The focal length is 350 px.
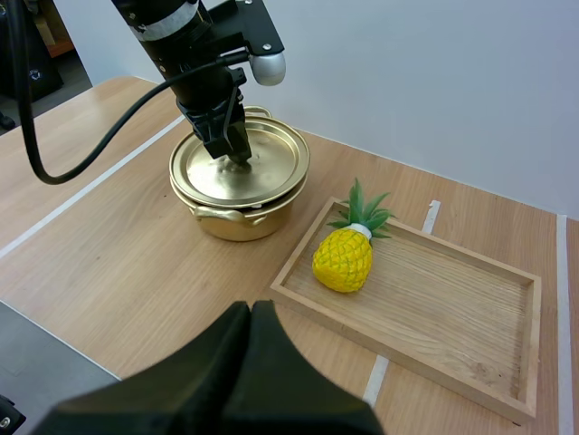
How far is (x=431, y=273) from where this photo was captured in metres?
0.408

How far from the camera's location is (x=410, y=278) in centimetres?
40.2

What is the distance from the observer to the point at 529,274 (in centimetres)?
39.3

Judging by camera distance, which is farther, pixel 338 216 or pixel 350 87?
pixel 350 87

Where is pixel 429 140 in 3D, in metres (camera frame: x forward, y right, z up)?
(0.511, 0.198, 0.117)

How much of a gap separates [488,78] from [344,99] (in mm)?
194

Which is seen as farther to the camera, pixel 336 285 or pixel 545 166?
pixel 545 166

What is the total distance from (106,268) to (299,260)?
22.7 cm

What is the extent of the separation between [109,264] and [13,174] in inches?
9.85

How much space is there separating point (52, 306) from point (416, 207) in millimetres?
460

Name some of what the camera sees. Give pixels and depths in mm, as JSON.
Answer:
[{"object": "tabletop", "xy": [118, 263], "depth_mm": 413}, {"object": "pineapple", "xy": [344, 261], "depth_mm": 348}, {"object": "wooden tray", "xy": [451, 291], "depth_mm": 393}]

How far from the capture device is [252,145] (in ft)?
1.478

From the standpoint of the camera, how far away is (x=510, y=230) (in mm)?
467

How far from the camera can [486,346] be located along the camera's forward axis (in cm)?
35.1

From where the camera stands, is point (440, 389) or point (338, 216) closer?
point (440, 389)

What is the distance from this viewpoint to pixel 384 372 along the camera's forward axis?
1.107 ft

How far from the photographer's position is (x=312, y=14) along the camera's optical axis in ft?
1.527

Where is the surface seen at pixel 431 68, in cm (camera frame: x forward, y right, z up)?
(44.2, 17.6, 19.4)
